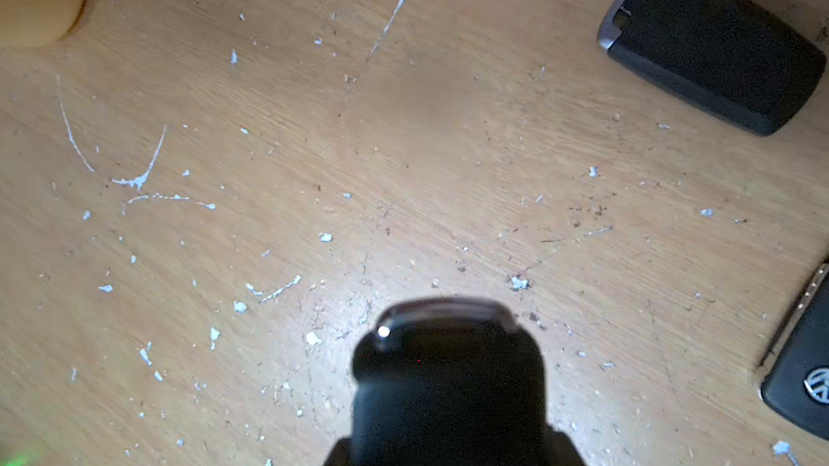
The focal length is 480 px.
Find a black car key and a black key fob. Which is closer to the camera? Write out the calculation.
Black car key: pixel (449, 458), depth ~ 7.4 cm
Black key fob: pixel (695, 38), depth ~ 17.8 cm
Compare the depths: 7.4 < 17.8
Closer to the camera: black car key
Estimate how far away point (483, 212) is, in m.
0.22
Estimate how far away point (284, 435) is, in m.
0.27
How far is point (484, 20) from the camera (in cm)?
22.0
